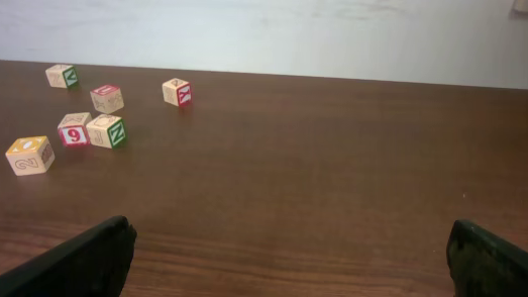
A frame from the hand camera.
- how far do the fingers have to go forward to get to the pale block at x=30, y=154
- 22.7 cm.
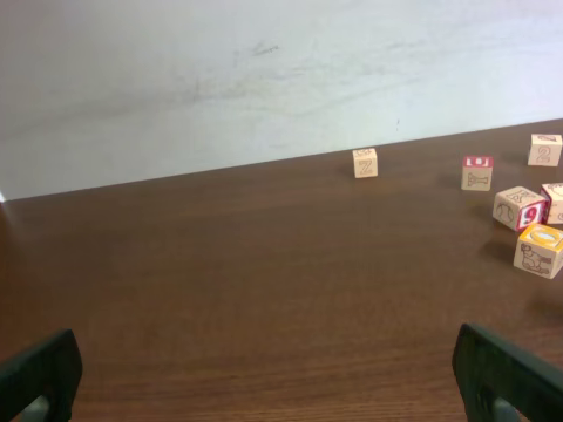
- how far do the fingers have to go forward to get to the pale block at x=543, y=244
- 19.4 cm.
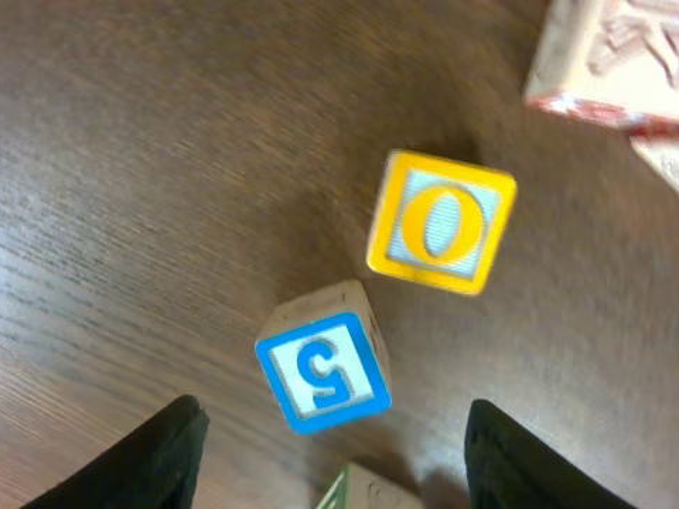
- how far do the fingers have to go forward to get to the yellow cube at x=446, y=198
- 3.5 cm.
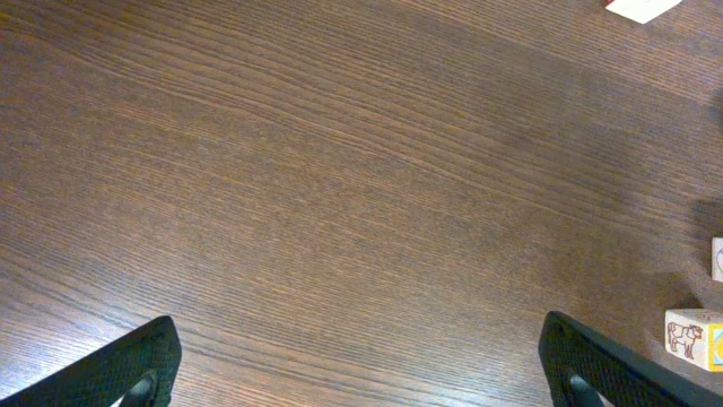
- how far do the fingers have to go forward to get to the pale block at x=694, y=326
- 10.8 cm.
